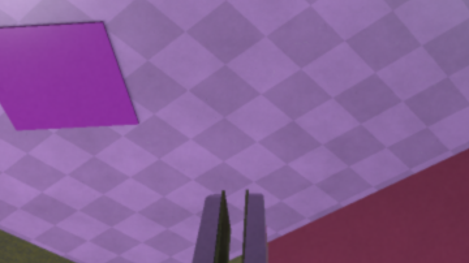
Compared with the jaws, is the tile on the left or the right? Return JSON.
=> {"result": "left"}
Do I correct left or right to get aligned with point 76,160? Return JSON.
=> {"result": "left"}
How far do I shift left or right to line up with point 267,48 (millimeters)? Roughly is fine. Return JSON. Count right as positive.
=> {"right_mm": 2}
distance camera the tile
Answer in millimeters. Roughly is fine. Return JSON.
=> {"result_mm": 359}
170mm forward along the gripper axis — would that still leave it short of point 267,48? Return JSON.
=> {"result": true}
